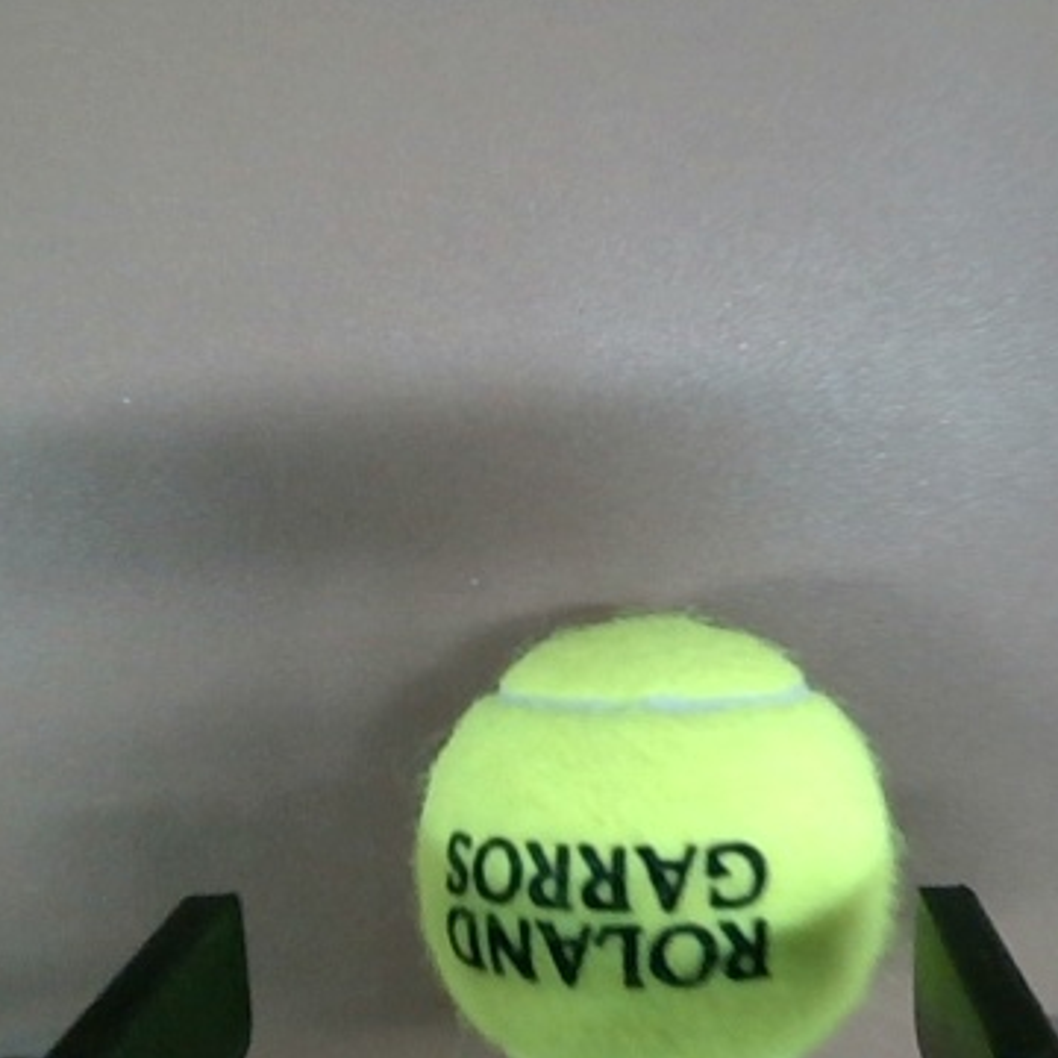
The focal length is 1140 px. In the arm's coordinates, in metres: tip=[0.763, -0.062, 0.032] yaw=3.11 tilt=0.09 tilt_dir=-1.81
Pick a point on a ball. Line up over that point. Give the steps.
Ball: at (656, 865)
Spot straight below the gripper: (581, 915)
Offset right in the picture ≈ 0.010 m
Offset up in the picture ≈ 0.014 m
Picture right, in the arm's axes = (cos(yaw), sin(yaw)) = (cos(3.11), sin(3.11)) = (-1.000, 0.032)
Picture up, in the arm's axes = (-sin(yaw), cos(yaw)) = (-0.032, -1.000)
Move = offset right · picture right + offset up · picture up = 0.010 · (-1.000, 0.032) + 0.014 · (-0.032, -1.000) = (-0.010, -0.014) m
New position = tip + move = (0.763, -0.062) + (-0.010, -0.014) = (0.753, -0.076) m
Distance to move = √((-0.010)² + (-0.014)²) = 0.017 m
Already lined up (within 0.02 m)? 0.017 < 0.02, so yes
